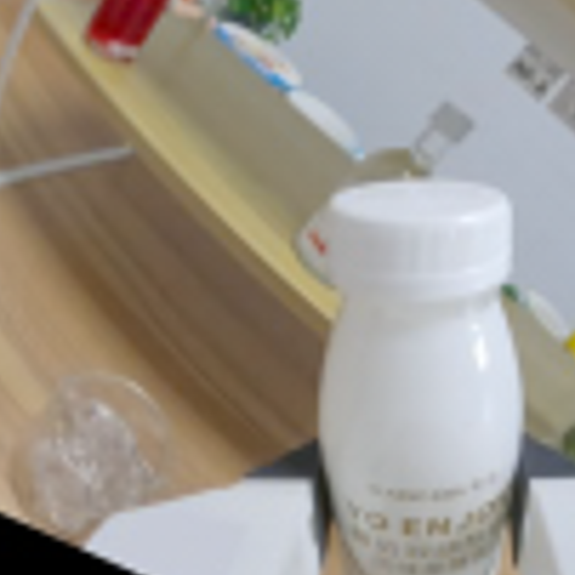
Input: Find the real distance, not the image one, between point column 492, row 48 and point column 179, row 293. Report lengths in centimetres. Use a full sentence.
Output: The estimated distance from point column 179, row 293 to point column 492, row 48 is 178.5 cm.
Input: Depth to point column 407, row 37, please. Report lengths in centimetres. Use a full sentence.
Output: In this image, the depth of point column 407, row 37 is roughly 178.9 cm.
Input: Which object, point column 179, row 293 or point column 71, row 321, has more distance to the camera? Use a full sentence.
Output: Seen from the camera, of point column 179, row 293 and point column 71, row 321 the further one is point column 179, row 293.
Input: How far would I have to move to get from point column 537, row 350 to point column 407, row 37 in a straight line (centimetres)? Use a full sentence.
Output: distance from point column 537, row 350 to point column 407, row 37 is roughly 182.4 cm
Input: How far from point column 418, row 441 is point column 202, row 429 (centimetres)? Use a full sentence.
Output: distance from point column 202, row 429 to point column 418, row 441 is roughly 27.0 cm
